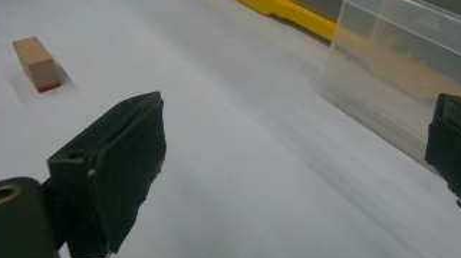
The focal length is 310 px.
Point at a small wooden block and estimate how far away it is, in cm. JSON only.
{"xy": [39, 66], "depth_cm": 20.7}
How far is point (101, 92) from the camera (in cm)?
22.6
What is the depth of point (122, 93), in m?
0.23
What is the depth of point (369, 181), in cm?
19.5
